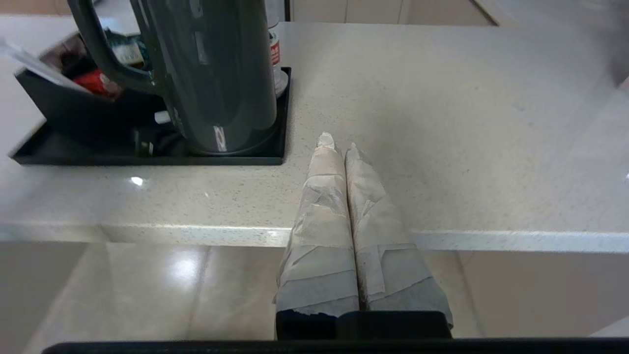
Input: What is the true 3D distance from the surface at 580,107 to the tray at 148,158? Roughly is fine.
Output: 671 millimeters
Input: If I'm looking through this camera, how far away is the tray at 148,158? Roughly is fine.
Output: 399 millimeters
Input: More than 100 millimeters between the camera and the surface at 79,224?
Output: Yep
Input: What's the depth to the surface at 18,105? Roughly is fine.
Output: 463 millimeters
Input: The surface at 471,179 nearer to the lens than the surface at 543,30?
Output: Yep
Input: What is the distance between the camera and the surface at 544,20? Roughly is fine.
Output: 764 millimeters
Input: When you look at this picture and think about how far things are from the camera, which would you say is nearer, the surface at 205,314 or the surface at 580,107?
Output: The surface at 580,107
